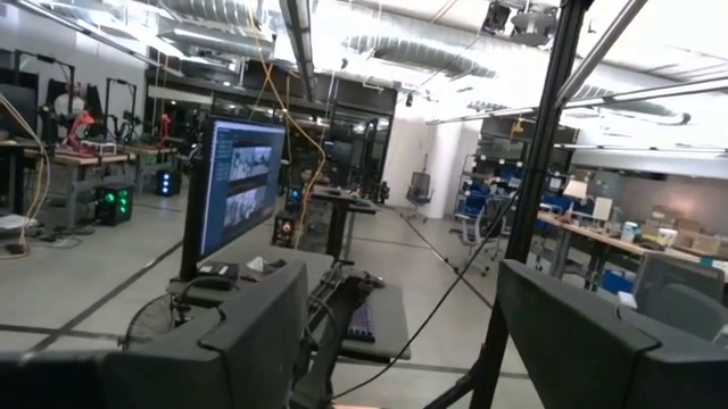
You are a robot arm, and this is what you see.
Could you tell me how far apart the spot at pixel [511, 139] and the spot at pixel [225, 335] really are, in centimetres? 644.5 cm
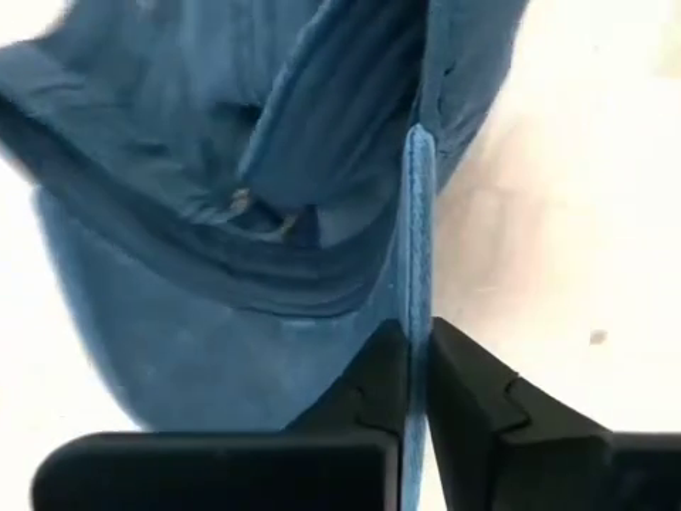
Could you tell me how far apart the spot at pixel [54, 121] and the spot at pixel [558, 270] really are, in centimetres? 19.1 cm
